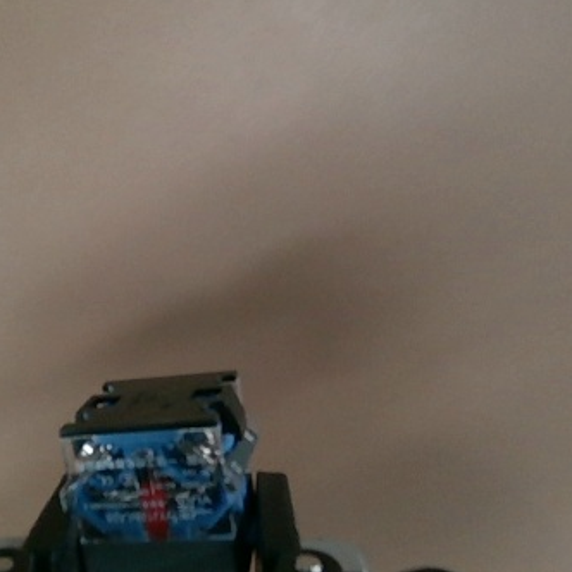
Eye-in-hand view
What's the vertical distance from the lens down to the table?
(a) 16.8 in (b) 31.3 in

a

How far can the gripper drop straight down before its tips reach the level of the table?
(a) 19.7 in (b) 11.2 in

b

